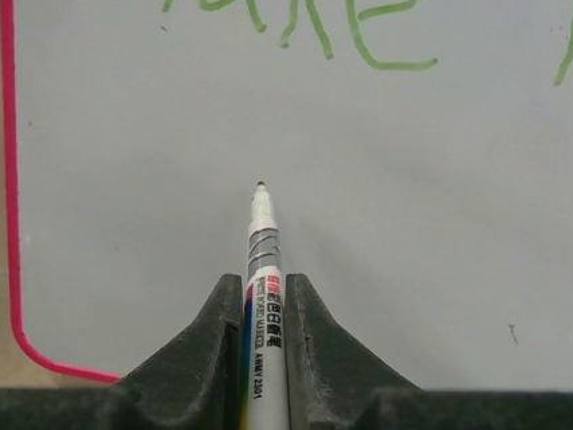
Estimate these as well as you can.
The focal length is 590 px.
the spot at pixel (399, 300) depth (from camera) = 26 centimetres
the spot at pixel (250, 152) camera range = 25 centimetres
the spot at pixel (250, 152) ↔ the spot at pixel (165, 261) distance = 7 centimetres
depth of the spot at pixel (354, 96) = 23 centimetres
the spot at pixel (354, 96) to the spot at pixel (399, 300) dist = 9 centimetres
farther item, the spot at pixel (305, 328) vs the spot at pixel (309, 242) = the spot at pixel (309, 242)
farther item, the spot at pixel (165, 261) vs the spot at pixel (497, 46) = the spot at pixel (165, 261)
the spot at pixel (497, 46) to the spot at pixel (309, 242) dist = 11 centimetres
